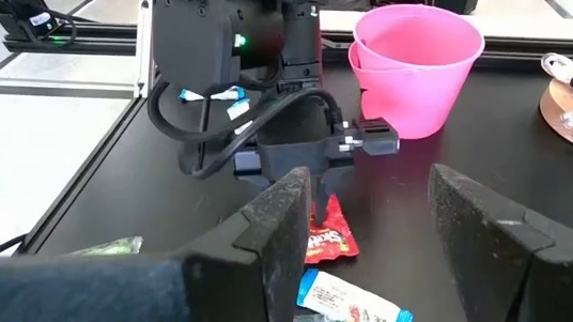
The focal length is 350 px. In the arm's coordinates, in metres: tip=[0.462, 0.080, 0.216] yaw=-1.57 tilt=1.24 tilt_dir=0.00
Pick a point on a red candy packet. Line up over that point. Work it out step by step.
Red candy packet: pixel (331, 243)
Where the gripper would land: below the picture
Gap right in the picture ≈ -0.011 m
Gap up in the picture ≈ 0.105 m
Picture right, in the arm's axes = (cos(yaw), sin(yaw)) = (cos(-1.57), sin(-1.57)) = (0.001, -1.000)
Picture up, in the arm's axes = (-sin(yaw), cos(yaw)) = (1.000, 0.001)
Move = gap right × picture right + gap up × picture up = -0.011 × (0.001, -1.000) + 0.105 × (1.000, 0.001) = (0.105, 0.011) m
New position = tip + move = (0.462, 0.080) + (0.105, 0.011) = (0.567, 0.091) m
Length of the move = √(0.105² + 0.011²) = 0.106 m
Lined up before moving (within 0.02 m)? 0.106 ≥ 0.02, so no
